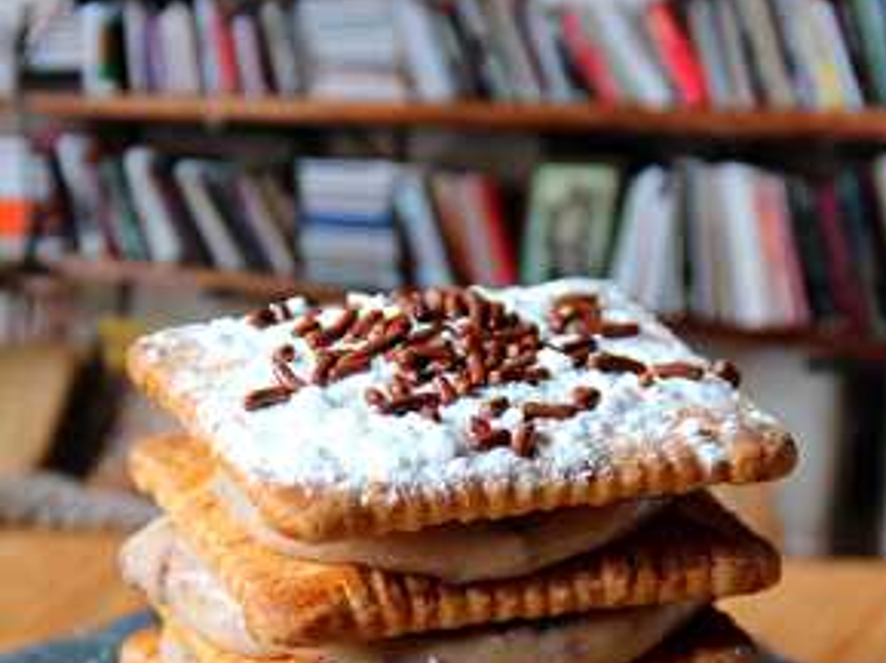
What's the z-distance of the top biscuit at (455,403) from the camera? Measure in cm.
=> Estimated at 31.1 cm.
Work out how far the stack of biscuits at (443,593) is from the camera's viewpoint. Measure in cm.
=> About 30.5 cm.
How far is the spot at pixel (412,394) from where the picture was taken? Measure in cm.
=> The camera is 31.1 cm from the spot at pixel (412,394).
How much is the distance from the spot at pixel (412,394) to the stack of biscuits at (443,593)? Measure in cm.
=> Roughly 2.3 cm.
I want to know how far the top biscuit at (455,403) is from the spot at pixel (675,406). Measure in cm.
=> 2.5 cm
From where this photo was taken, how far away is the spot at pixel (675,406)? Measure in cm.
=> The depth is 31.4 cm.
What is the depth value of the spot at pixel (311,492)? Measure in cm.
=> Depth: 29.7 cm.
